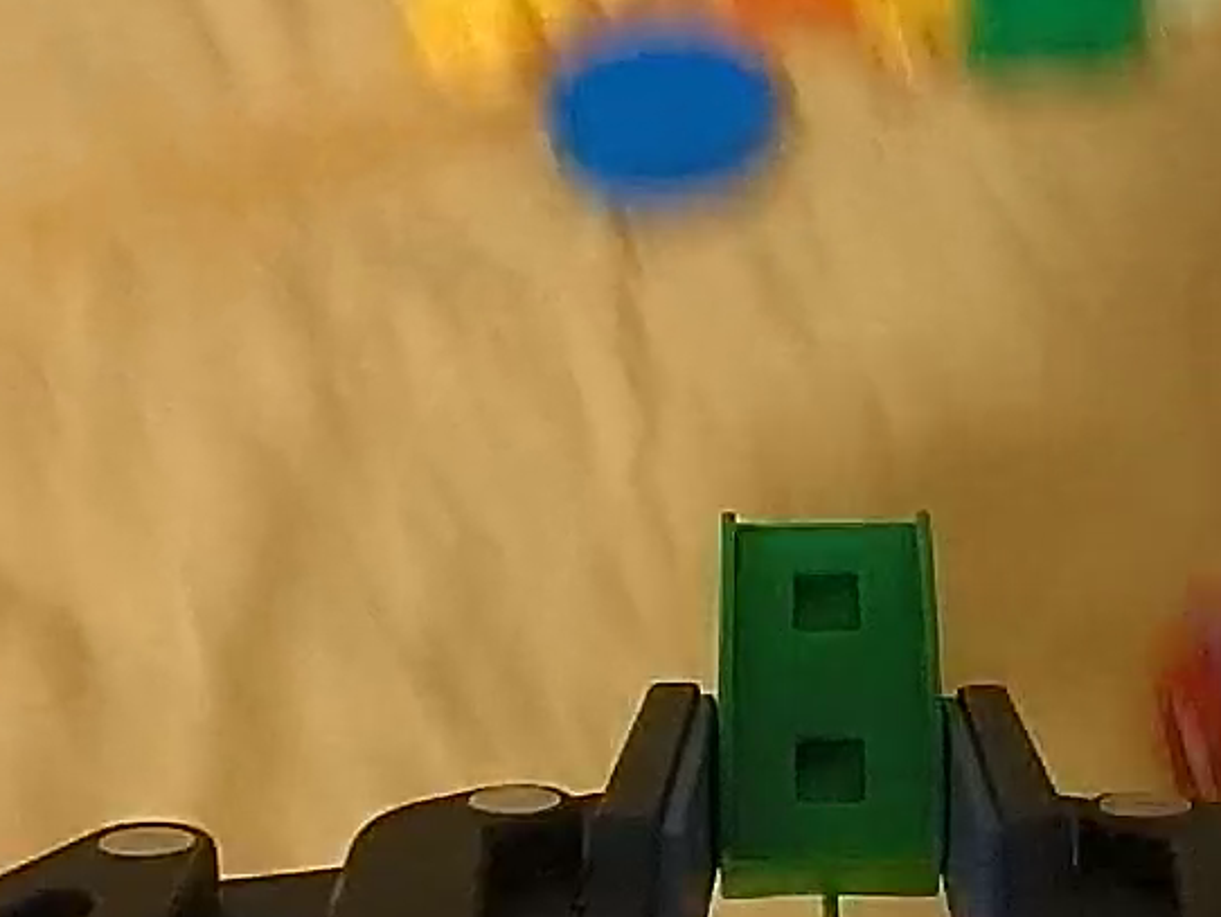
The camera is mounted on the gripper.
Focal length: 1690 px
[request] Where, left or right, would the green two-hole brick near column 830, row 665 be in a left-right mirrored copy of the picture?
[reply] left
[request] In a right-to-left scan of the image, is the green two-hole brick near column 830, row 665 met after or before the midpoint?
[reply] before
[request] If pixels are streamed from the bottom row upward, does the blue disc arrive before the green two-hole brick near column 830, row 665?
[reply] no
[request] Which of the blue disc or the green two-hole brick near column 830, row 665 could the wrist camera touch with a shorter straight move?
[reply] the green two-hole brick
